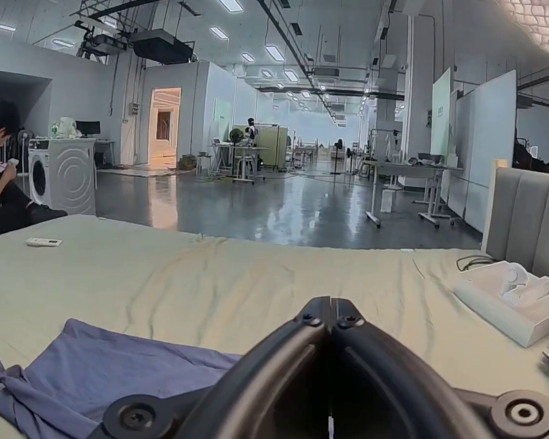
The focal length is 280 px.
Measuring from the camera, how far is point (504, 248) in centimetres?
76.1

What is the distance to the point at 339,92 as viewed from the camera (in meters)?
6.579

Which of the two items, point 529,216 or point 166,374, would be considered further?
point 529,216

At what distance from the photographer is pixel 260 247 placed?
1.051 m

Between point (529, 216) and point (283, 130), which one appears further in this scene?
point (283, 130)

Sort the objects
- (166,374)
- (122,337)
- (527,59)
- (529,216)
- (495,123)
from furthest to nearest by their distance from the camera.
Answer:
(527,59)
(495,123)
(529,216)
(122,337)
(166,374)

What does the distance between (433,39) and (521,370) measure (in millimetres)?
6801

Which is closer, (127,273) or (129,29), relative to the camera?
(127,273)

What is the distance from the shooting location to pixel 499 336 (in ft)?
1.458

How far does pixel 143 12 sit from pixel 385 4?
618.7 cm

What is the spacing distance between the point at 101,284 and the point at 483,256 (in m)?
1.284

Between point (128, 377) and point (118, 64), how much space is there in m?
8.582

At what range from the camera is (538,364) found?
331 mm

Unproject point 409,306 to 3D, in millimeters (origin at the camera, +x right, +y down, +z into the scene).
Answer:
(325, 227, 625)

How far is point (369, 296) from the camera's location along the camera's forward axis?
69.0 cm

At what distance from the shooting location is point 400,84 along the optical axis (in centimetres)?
631.6

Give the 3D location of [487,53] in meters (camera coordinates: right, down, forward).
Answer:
(4.908, -3.854, 4.423)

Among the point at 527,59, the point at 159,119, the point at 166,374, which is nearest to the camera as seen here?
the point at 166,374

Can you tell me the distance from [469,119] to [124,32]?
7839 millimetres

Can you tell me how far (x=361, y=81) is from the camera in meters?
6.711

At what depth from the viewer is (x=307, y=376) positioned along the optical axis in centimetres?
7.8

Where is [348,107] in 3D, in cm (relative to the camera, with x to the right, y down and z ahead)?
(187.7, -290.5, 670.7)

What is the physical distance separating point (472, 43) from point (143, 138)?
29.731 ft
